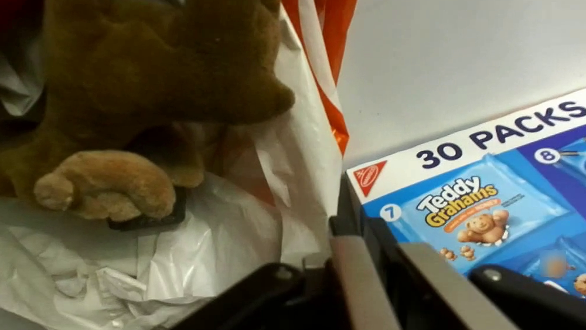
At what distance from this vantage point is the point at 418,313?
11.9 cm

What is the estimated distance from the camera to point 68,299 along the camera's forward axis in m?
0.229

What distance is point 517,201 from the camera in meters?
0.289

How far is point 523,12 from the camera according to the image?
292mm

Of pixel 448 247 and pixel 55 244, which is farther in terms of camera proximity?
pixel 448 247

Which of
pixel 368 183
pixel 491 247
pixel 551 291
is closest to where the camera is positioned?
pixel 551 291

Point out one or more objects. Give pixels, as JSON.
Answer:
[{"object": "bag", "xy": [198, 254]}, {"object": "moose", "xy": [156, 72]}]

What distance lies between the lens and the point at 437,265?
0.121 metres

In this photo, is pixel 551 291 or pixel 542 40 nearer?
pixel 551 291

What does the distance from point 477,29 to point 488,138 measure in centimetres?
8.4

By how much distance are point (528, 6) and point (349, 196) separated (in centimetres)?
18.0

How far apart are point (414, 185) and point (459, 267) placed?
0.240 feet

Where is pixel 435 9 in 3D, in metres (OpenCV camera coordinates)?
(0.089, -0.097, 0.277)

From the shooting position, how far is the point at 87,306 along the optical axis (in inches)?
9.12

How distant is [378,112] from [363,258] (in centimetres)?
21.5

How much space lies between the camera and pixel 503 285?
117 millimetres

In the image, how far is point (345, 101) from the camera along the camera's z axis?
31.0 centimetres

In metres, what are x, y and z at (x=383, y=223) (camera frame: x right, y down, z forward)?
(0.035, 0.023, 0.166)
